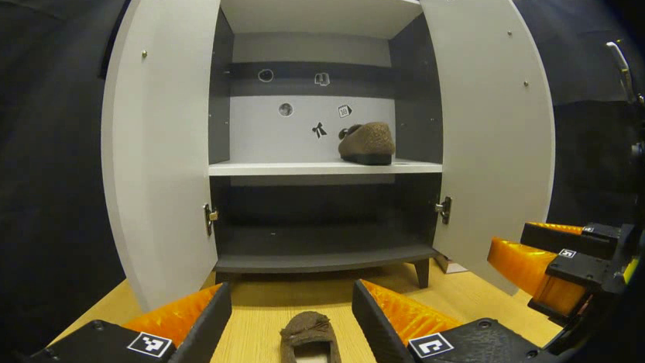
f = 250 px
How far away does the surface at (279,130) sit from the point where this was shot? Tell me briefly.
From the lens, the surface at (279,130) is about 27.2in away.
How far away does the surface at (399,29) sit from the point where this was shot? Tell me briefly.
From the lens, the surface at (399,29) is about 22.7in away.
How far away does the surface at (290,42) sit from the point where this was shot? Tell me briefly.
From the lens, the surface at (290,42) is about 24.9in away.
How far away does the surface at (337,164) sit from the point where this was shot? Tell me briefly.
From the lens, the surface at (337,164) is about 19.3in away.
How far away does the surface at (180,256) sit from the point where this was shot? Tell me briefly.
From the lens, the surface at (180,256) is about 10.8in away.
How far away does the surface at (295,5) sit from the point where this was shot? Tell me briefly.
From the lens, the surface at (295,5) is about 18.3in away.
